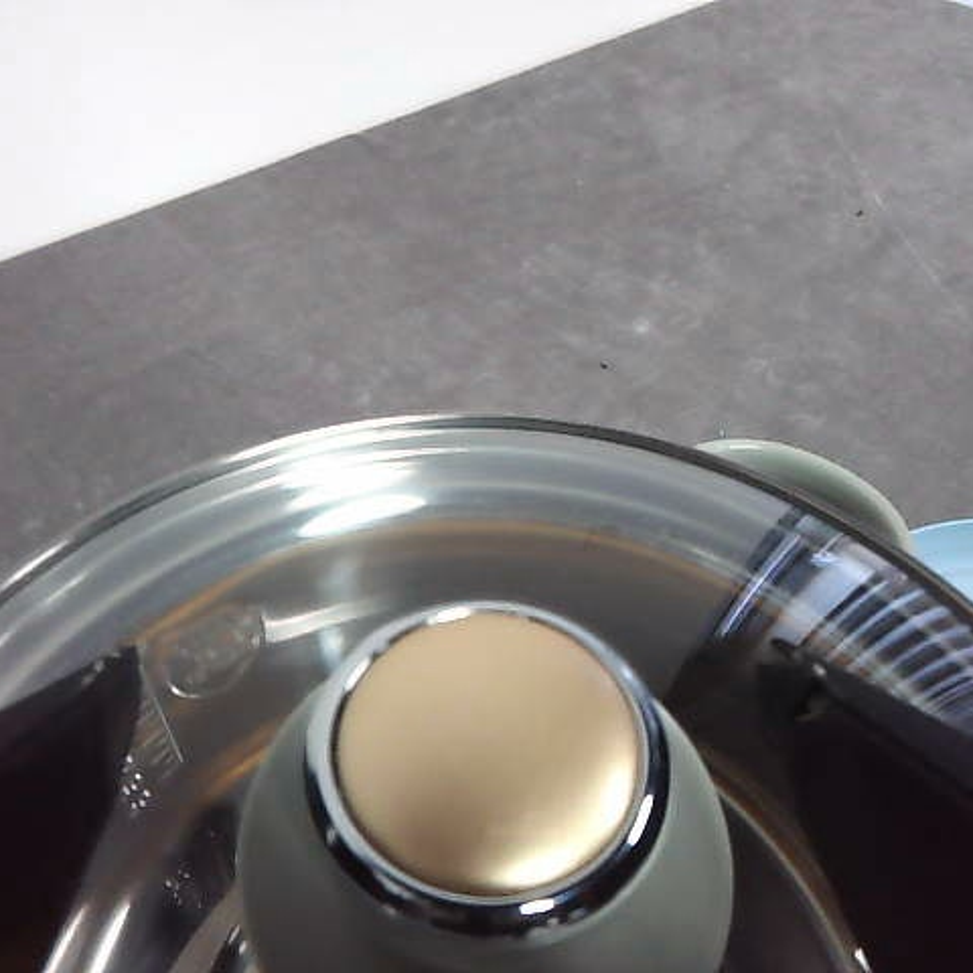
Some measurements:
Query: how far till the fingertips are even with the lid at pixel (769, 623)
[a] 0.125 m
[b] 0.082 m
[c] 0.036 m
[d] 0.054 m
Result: b
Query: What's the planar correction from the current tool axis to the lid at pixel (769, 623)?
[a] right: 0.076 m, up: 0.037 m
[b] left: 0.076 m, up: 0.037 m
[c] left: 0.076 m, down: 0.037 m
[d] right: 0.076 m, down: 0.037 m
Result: d
